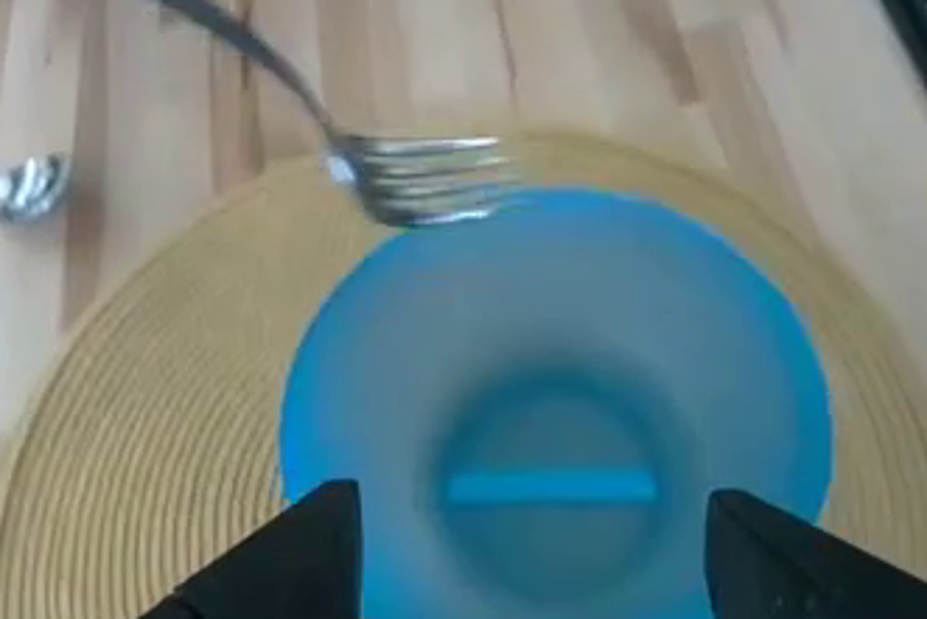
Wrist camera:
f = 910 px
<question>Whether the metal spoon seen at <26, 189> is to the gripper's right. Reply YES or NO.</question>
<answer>NO.</answer>
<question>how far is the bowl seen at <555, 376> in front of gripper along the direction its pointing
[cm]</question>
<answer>24.2 centimeters.</answer>
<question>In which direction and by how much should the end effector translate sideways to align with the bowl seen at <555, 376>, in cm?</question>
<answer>Right by 2.6 centimeters.</answer>
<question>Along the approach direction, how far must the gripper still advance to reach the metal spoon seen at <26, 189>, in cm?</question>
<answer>33.3 centimeters.</answer>
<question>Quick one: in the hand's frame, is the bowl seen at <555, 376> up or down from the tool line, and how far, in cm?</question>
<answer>Down by 7.2 centimeters.</answer>
